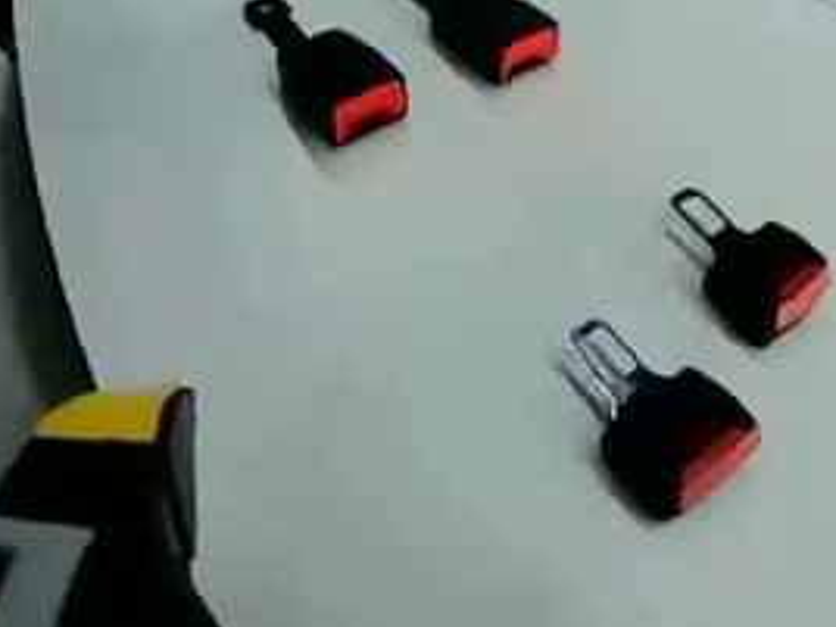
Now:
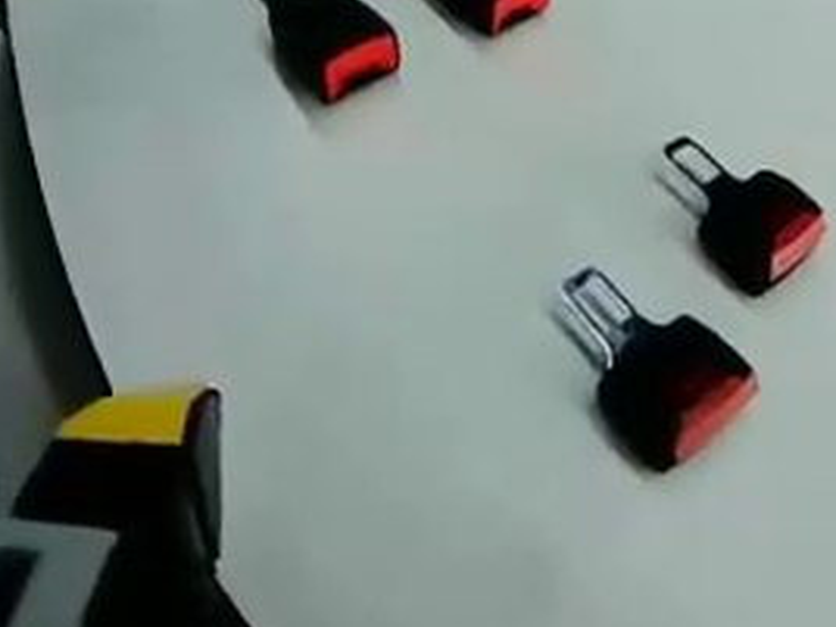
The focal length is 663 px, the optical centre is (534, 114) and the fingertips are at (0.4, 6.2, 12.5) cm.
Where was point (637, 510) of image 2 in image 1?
[640, 558]
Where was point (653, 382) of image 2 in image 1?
[657, 434]
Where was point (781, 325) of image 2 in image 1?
[786, 376]
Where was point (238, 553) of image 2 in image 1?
[232, 585]
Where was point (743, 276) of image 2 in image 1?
[749, 327]
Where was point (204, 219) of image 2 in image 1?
[207, 258]
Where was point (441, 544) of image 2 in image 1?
[439, 585]
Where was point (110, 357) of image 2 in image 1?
[103, 379]
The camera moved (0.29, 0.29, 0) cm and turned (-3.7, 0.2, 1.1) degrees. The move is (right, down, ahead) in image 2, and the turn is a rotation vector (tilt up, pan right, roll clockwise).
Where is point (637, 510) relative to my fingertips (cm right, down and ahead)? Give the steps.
Match in image 1: (640, 558)
Lens distortion: too large to triangulate
Estimated depth ≈ 21.0 cm
Right of the camera ≈ 3.8 cm
Down from the camera ≈ 14.5 cm
From the fingertips = (right, down, depth) - fingertips = (3.8, 14.5, 21.0) - (0.4, 6.2, 12.5) = (3.4, 8.3, 8.5) cm
Between the fingers? no
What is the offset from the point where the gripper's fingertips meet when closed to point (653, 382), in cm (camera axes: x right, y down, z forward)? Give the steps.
Match in image 1: (657, 434)
Lens distortion: too large to triangulate
Estimated depth ≈ 22.0 cm
Right of the camera ≈ 4.2 cm
Down from the camera ≈ 9.6 cm
From the fingertips = (right, down, depth) - fingertips = (4.2, 9.6, 22.0) - (0.4, 6.2, 12.5) = (3.8, 3.4, 9.5) cm
Between the fingers? no
